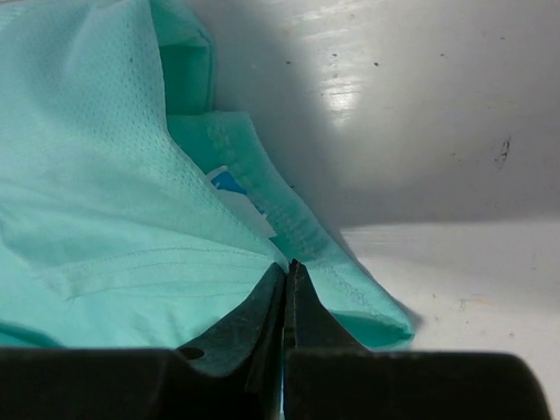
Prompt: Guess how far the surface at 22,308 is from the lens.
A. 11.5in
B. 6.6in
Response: A

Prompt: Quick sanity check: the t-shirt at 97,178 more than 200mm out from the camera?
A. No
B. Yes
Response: A

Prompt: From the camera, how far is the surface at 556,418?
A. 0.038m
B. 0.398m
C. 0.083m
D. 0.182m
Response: D

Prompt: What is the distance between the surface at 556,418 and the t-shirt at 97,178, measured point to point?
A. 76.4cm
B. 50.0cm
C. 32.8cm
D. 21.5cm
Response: D

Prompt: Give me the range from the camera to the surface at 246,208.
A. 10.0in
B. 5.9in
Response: B

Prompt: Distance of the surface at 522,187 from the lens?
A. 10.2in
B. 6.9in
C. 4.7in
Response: C

